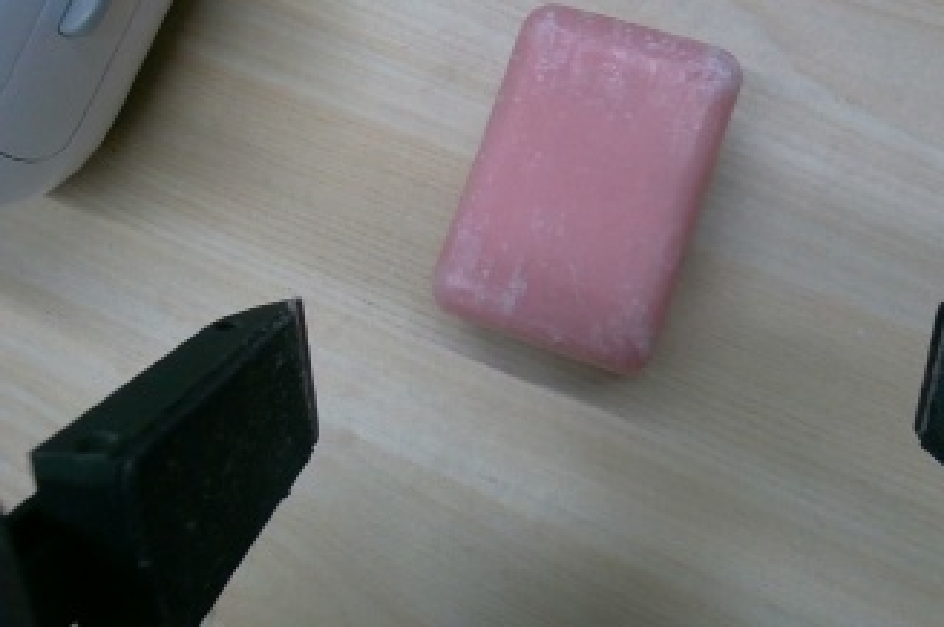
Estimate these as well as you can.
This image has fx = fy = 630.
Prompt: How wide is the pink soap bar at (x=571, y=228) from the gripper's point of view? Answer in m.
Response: 0.05 m.

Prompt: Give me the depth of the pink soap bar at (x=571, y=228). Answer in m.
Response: 0.14 m.

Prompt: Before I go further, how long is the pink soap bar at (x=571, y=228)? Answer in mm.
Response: 76 mm.

